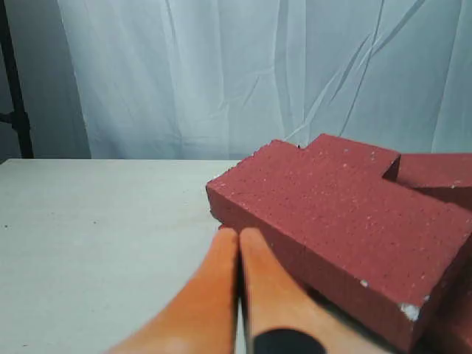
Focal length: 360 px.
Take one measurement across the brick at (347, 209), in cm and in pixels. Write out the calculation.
Actual size ≈ 13.2 cm
Edges: (300, 279), (373, 172)
Apparent size = √((373 − 300)² + (279 − 172)²) = 130 px
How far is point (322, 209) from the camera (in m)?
0.346
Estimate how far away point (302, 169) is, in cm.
39.9
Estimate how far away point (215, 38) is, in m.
0.654
